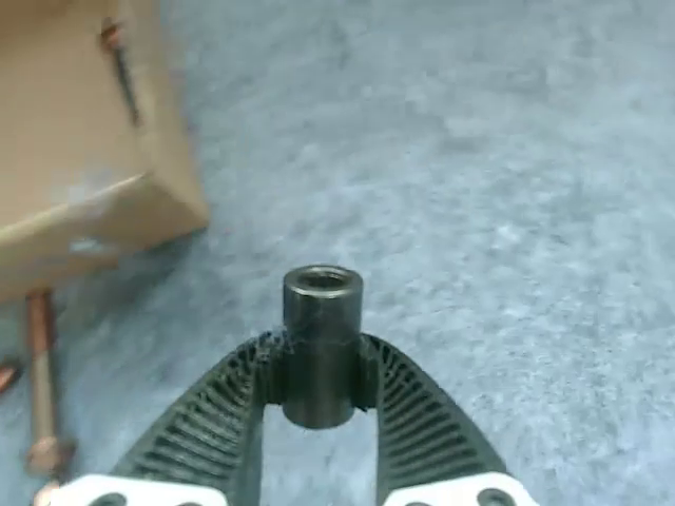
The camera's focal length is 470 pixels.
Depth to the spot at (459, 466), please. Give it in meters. ~0.081 m
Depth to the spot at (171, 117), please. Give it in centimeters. ~20.5 cm
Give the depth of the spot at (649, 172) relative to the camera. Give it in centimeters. ~17.8 cm
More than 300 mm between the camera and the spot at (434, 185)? no
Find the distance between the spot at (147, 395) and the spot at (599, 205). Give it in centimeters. ~19.3 cm
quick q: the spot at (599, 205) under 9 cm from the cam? no
